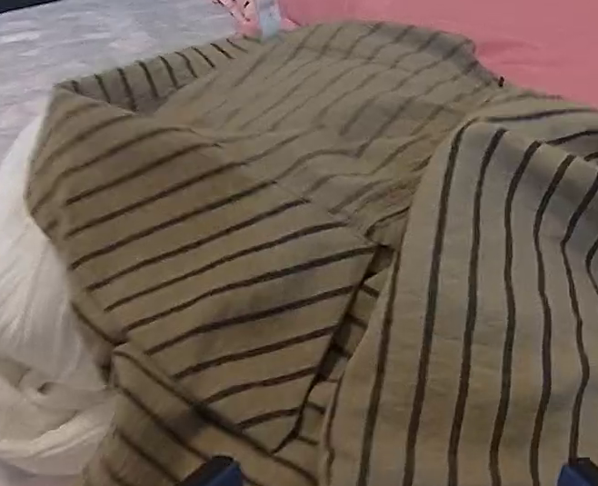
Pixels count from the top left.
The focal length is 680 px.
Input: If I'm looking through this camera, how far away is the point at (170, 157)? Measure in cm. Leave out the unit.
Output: 23.8
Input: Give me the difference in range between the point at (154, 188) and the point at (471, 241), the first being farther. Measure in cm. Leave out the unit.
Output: 4.5
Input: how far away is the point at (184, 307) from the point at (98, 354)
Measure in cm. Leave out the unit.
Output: 3.9
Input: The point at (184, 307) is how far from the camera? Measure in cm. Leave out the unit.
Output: 21.6
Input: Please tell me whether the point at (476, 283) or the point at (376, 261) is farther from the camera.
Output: point at (376, 261)
